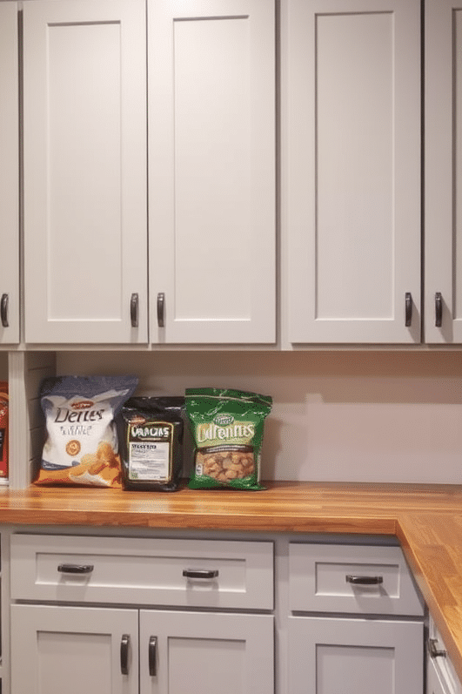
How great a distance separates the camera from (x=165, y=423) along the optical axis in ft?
10.1

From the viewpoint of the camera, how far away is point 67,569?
2.78m

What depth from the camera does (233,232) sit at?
9.72 feet

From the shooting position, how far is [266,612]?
274 cm

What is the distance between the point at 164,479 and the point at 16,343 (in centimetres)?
57

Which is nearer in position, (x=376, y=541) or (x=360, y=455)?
(x=376, y=541)

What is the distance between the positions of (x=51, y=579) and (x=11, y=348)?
67cm

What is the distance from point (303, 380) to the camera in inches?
130

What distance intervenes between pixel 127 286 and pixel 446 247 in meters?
0.87

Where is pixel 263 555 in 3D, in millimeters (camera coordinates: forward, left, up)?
(2736, -81, -528)

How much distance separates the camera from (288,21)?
116 inches

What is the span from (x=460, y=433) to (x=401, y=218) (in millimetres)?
713

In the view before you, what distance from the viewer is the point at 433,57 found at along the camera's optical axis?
2.93m

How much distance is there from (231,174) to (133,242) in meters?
0.32

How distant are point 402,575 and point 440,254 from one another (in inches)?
33.7

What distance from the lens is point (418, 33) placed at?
293 centimetres

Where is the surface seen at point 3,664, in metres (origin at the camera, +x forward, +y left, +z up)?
(2.81, 0.60, -0.84)

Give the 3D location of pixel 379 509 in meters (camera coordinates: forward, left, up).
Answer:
(2.79, -0.38, -0.42)

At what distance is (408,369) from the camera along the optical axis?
10.7ft
